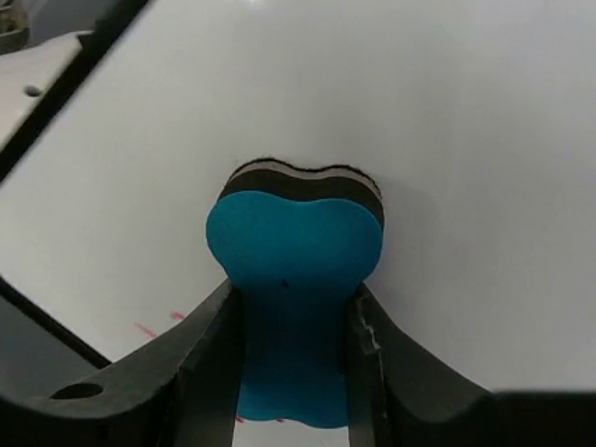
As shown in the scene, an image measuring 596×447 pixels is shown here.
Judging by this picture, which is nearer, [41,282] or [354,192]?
[354,192]

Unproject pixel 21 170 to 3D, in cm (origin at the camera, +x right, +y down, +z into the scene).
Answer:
(-7.3, -1.4, 14.7)

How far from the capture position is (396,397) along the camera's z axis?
0.071m

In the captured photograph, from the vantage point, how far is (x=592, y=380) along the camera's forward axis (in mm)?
151

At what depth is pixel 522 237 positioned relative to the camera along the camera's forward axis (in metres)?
0.137

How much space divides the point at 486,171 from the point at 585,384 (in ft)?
0.238

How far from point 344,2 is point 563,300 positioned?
94 mm

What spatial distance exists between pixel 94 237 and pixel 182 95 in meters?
0.052

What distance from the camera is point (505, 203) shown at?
133 millimetres

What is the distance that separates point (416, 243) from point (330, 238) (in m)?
0.031

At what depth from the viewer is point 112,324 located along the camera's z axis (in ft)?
0.561

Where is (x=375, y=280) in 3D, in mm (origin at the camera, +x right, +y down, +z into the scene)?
(21, 15, 147)

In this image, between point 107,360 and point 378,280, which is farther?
point 107,360

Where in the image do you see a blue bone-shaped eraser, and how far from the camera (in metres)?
[293,243], 0.121 metres

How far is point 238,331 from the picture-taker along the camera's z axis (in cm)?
12.0

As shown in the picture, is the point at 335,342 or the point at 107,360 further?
the point at 107,360

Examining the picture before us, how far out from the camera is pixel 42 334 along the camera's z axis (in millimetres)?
570

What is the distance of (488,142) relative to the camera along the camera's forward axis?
127mm
